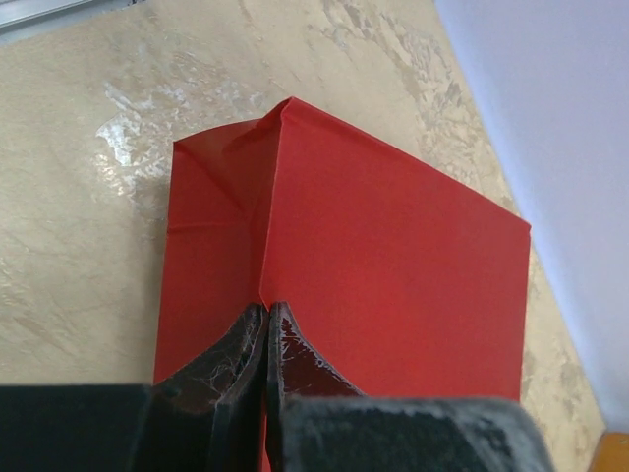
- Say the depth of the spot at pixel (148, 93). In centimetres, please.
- 22.6 cm
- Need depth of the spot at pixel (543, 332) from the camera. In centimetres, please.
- 46.5 cm
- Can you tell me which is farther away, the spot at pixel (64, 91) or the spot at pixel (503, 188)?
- the spot at pixel (503, 188)
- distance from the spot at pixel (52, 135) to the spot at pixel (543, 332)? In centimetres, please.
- 48.3 cm
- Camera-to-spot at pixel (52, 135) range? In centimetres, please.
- 19.6 cm
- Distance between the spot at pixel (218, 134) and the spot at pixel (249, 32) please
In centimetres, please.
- 11.5 cm
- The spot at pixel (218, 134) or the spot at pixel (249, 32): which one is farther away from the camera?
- the spot at pixel (249, 32)
